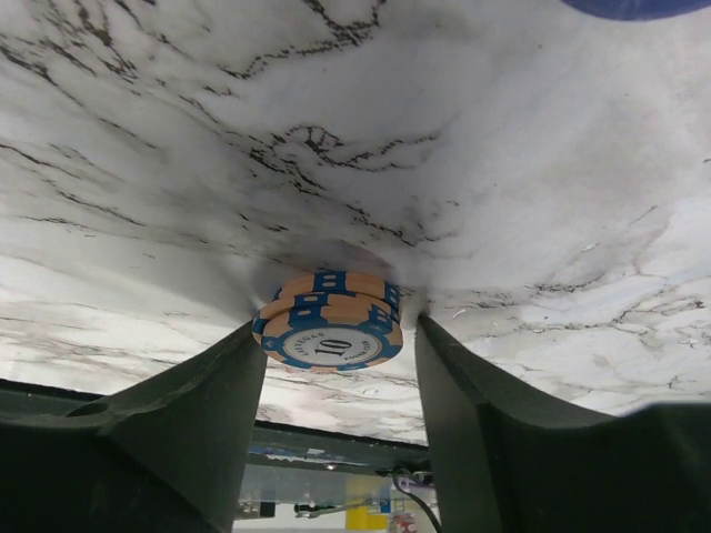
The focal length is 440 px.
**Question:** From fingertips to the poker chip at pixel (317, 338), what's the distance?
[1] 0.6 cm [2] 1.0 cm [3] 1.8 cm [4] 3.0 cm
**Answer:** [4] 3.0 cm

